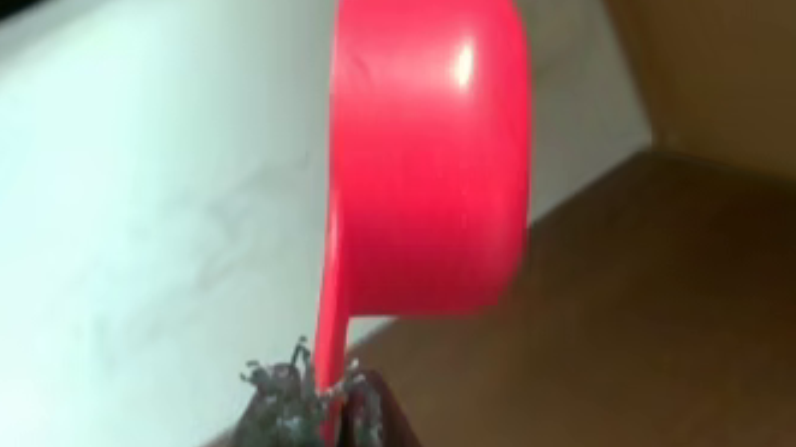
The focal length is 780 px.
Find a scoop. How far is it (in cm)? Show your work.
Position in the image: (431, 73)
Edge pixels: (330, 174), (527, 185)
Size in the image = √((527 − 330)² + (185 − 174)²) = 197 px
Real size ≈ 2.7 cm
Distance = focal length × real size / size in the image = 780 × 2.7 / 197 = 10.7 cm
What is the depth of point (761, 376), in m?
0.503
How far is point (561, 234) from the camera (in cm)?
74.5
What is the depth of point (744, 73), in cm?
66.3
